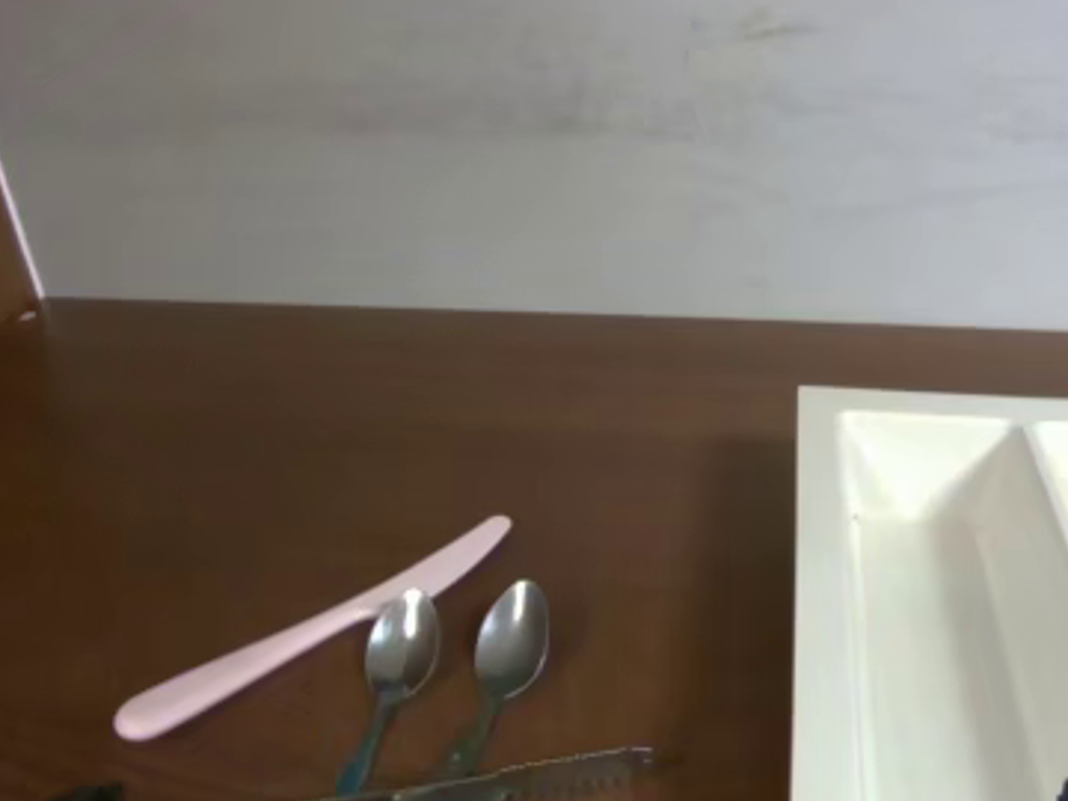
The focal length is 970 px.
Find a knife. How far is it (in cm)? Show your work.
Position in the image: (164, 707)
Endpoints: (117, 731), (504, 536)
Apparent size = sqrt((504 - 117)^2 + (731 - 536)^2) = 433 px
Physical size: about 16.7 cm
Depth = focal length * physical size / apparent size = 970 * 16.7 / 433 = 37.4 cm
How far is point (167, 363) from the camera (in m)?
0.597
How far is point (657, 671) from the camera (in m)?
0.352
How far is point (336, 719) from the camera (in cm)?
33.8
